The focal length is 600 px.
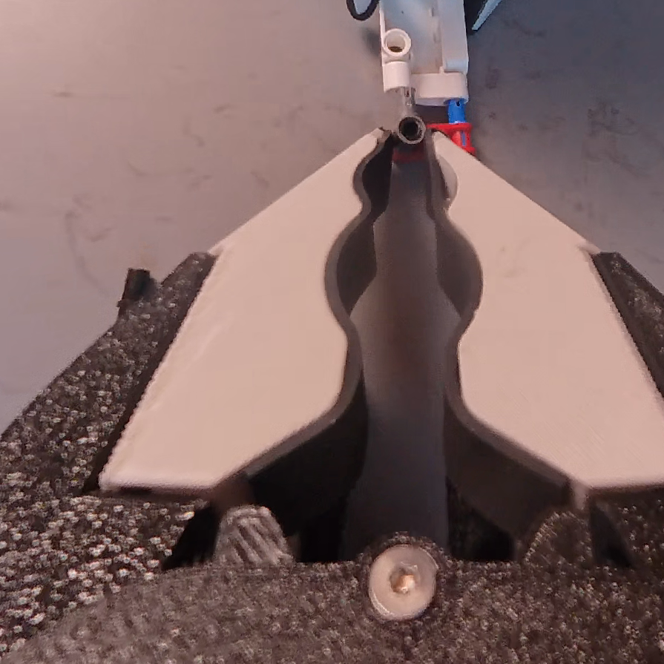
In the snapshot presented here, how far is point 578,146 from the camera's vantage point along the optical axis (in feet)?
0.526

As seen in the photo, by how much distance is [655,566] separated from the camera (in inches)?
2.33

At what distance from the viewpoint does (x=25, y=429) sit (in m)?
0.081

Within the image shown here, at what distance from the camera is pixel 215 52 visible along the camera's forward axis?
5.76 inches

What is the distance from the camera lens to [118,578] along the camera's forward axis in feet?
0.216

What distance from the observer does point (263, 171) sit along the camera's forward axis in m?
0.148

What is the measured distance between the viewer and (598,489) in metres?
0.065

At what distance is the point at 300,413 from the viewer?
0.076 m
